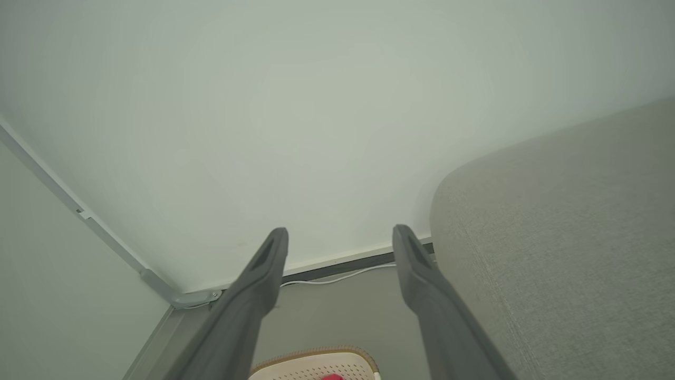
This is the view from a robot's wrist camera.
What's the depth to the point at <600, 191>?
10.6 in.

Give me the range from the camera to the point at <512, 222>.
12.0 in.

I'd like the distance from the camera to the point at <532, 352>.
8.3 in.

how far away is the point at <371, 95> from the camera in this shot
21.6 in.

